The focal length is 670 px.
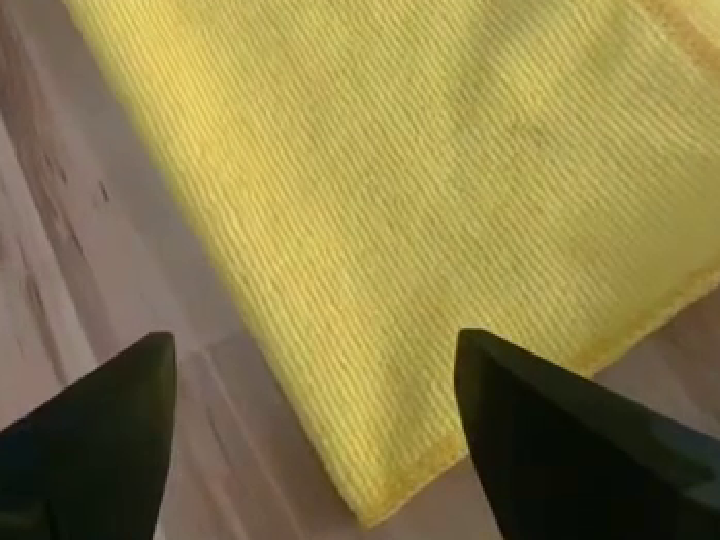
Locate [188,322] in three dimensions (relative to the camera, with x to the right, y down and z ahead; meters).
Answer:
(-0.048, 0.015, 0.182)

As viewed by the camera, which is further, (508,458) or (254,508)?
(254,508)

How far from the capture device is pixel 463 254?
6.95 inches

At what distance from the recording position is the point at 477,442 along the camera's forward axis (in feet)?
0.329

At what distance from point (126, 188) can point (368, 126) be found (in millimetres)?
73

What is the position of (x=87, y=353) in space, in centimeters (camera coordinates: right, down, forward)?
(-7.8, 2.4, 18.2)

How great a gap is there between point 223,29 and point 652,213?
4.98 inches

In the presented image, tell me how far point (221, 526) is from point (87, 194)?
102 mm

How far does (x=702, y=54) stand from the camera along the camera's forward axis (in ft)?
0.571

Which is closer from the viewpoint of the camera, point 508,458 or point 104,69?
point 508,458

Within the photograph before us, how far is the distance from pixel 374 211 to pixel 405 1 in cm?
6.2

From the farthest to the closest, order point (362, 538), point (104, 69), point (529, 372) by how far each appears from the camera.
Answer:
point (104, 69)
point (362, 538)
point (529, 372)

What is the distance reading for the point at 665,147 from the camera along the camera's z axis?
17.4cm

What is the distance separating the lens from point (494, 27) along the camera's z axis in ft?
0.611

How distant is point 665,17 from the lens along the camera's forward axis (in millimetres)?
178

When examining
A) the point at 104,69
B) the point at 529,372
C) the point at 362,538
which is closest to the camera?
the point at 529,372

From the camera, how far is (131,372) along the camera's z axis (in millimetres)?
84

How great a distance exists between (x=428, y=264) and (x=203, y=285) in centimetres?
6.2

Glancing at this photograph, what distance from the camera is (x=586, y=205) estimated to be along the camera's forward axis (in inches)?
6.90

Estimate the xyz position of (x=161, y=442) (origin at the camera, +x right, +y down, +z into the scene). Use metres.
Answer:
(-0.028, 0.024, 0.091)

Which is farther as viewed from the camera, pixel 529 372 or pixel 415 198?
pixel 415 198

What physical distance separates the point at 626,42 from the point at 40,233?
170 mm

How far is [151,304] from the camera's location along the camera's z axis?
184mm
